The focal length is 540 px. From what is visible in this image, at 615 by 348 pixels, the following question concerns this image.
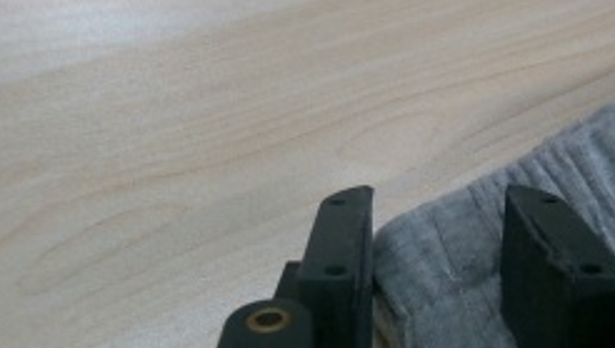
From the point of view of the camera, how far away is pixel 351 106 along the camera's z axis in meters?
0.149

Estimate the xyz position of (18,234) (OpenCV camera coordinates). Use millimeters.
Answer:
(-62, 13, 129)

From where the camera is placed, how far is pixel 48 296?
12.3 centimetres

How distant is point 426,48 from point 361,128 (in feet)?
0.116

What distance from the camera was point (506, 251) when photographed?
0.303 ft

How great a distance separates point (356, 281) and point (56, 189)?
88mm

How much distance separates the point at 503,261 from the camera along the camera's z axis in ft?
0.309

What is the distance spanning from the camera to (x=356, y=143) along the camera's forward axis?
144 millimetres

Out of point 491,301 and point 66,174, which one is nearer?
point 491,301

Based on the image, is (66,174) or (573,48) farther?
(573,48)

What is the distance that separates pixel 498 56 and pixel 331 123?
0.191 ft

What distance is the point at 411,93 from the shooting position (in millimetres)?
152

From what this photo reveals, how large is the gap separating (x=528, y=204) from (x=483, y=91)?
7.1 cm

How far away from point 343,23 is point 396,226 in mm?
80

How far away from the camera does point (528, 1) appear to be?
17.1 cm

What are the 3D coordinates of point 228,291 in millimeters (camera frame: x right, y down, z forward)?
(-17, 26, 125)

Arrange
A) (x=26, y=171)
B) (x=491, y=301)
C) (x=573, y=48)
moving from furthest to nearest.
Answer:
(x=573, y=48) > (x=26, y=171) > (x=491, y=301)

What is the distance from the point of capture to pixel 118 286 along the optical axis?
12.5 centimetres

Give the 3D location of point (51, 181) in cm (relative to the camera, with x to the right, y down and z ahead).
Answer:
(-5.8, 0.2, 13.5)

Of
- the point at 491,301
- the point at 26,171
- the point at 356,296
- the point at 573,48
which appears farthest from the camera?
the point at 573,48

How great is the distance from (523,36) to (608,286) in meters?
0.119

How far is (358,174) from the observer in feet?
0.458

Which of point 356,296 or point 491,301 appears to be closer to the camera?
point 356,296
